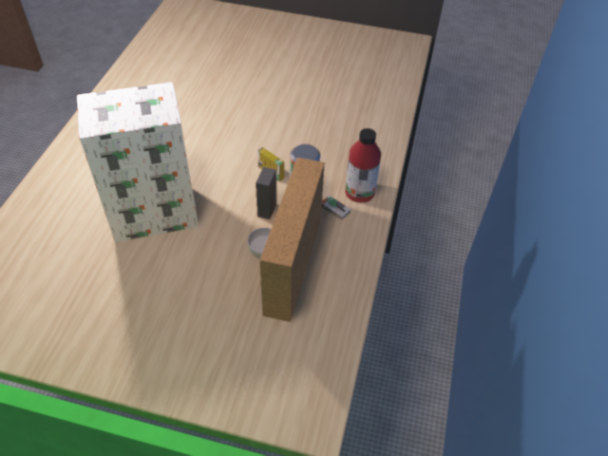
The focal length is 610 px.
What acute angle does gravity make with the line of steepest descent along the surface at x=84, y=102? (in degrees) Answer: 90 degrees
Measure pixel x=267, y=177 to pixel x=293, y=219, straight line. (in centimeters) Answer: 17.0 cm
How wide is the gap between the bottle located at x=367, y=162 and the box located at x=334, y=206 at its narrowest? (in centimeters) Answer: 2.6 cm
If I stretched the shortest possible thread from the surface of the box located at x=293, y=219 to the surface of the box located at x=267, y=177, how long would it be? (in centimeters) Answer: 4.4 cm
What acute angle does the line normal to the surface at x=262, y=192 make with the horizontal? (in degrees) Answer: 0 degrees
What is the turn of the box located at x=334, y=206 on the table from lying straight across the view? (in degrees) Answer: 41 degrees
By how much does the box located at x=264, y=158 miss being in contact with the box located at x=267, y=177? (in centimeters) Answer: 5.6 cm
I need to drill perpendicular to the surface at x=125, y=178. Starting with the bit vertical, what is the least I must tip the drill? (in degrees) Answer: 90 degrees
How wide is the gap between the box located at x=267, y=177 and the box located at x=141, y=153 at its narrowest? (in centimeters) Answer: 11.0 cm
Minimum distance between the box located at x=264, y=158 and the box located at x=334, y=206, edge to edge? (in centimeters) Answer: 9.9 cm
